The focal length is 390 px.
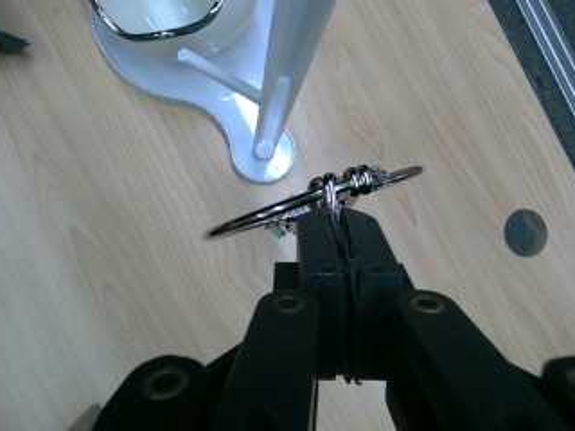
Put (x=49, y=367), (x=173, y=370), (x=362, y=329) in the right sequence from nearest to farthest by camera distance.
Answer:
1. (x=173, y=370)
2. (x=362, y=329)
3. (x=49, y=367)

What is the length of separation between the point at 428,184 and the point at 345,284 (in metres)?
0.328

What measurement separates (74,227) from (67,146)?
71 millimetres

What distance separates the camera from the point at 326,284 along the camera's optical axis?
0.266ft

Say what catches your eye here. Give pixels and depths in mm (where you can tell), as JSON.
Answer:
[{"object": "post", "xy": [293, 54], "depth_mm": 149}, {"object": "metal ring", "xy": [293, 207]}]

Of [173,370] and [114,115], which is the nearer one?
[173,370]

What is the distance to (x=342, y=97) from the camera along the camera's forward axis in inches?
14.86

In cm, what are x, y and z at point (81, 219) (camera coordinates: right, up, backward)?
(-17.6, -0.4, -33.9)

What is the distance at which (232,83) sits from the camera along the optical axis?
0.215 m

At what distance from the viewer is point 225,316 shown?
0.349 m

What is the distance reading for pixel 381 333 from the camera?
0.080 metres

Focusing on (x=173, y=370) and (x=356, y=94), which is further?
(x=356, y=94)

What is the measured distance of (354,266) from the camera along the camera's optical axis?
0.085 m

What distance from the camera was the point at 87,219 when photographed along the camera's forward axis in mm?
339

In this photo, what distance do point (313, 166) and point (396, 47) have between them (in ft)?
0.492

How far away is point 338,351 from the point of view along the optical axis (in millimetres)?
81

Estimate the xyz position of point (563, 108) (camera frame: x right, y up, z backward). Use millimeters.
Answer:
(780, 302, -1071)

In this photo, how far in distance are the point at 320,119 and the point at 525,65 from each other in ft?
3.284
